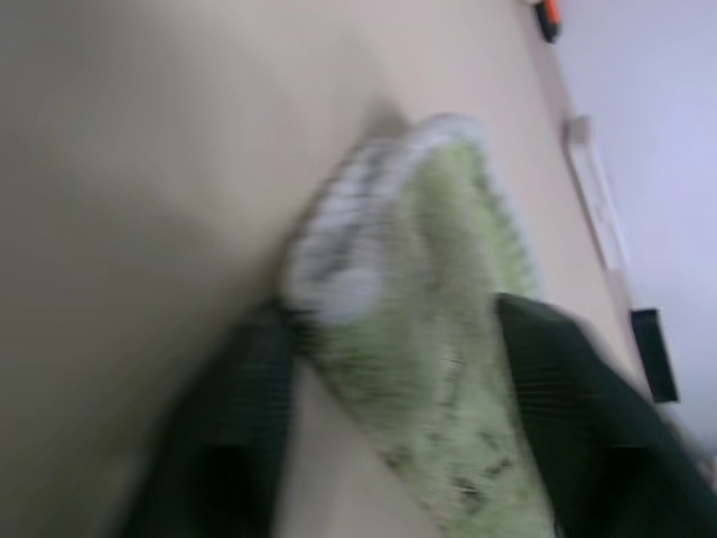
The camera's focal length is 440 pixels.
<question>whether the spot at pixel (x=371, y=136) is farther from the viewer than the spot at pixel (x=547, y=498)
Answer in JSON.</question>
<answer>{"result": true}</answer>
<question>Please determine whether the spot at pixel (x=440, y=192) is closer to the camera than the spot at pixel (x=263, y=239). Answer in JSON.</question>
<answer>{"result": false}</answer>
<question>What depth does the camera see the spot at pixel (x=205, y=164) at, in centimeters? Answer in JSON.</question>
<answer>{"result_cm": 8.3}</answer>
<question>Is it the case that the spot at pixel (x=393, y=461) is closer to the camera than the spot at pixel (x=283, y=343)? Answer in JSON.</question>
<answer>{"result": false}</answer>
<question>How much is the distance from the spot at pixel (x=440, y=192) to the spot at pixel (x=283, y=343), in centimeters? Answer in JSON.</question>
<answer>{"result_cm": 8.0}</answer>
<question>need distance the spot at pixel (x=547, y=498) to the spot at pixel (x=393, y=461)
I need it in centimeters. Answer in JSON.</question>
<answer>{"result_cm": 4.6}</answer>
